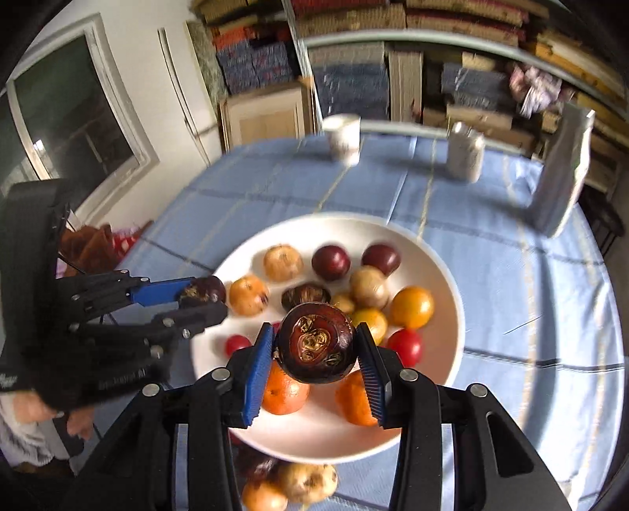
foreground pick, the spot at (x=408, y=394) vs the spot at (x=410, y=228) = the spot at (x=408, y=394)
far object the spot at (x=242, y=449) vs the spot at (x=424, y=332) = the spot at (x=424, y=332)
distance between the spot at (x=192, y=244) and the spot at (x=242, y=449) = 327 mm
how much farther the spot at (x=192, y=244) is than the spot at (x=383, y=238) = 112 mm
the spot at (x=326, y=287) camera depth = 259 mm
Euclidean distance the spot at (x=408, y=394) to the spot at (x=326, y=287) = 195 mm
